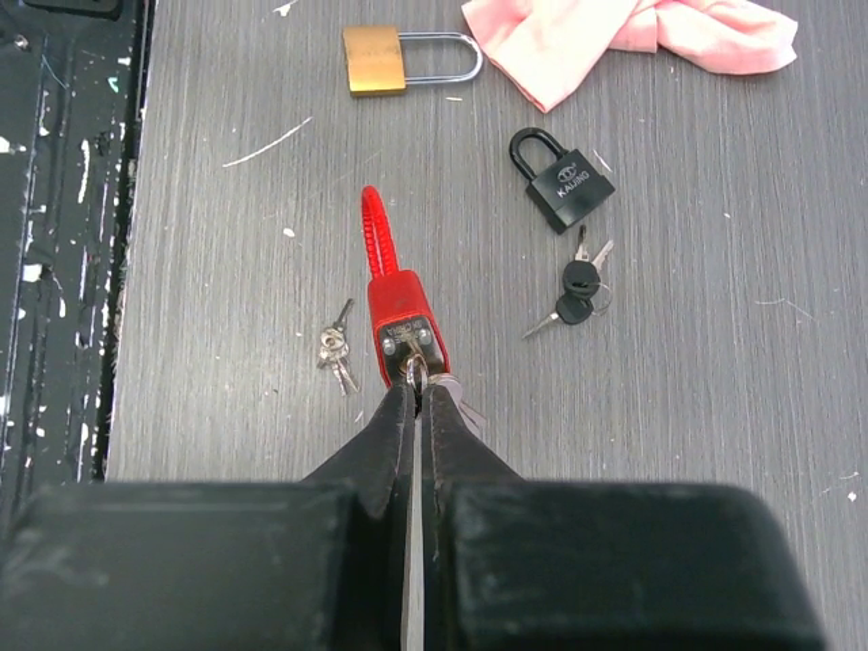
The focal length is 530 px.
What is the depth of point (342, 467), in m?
0.088
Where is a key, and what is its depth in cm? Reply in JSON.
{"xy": [574, 311], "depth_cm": 42.9}
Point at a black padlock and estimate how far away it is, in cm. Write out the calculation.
Position in the image: (567, 189)
Edges: (521, 130), (587, 213)
Size in the image = √((587 − 521)² + (213 − 130)²) = 106 px
Physical size ≈ 8.9 cm
Depth = focal length × physical size / size in the image = 530 × 8.9 / 106 = 44.5 cm
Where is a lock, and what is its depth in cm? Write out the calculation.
Position in the image: (375, 60)
Edges: (347, 61), (483, 61)
Size in the image = 483 − 347 = 136 px
Physical size ≈ 11.5 cm
Depth = focal length × physical size / size in the image = 530 × 11.5 / 136 = 44.8 cm
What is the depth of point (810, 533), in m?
0.441
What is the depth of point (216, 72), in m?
0.421
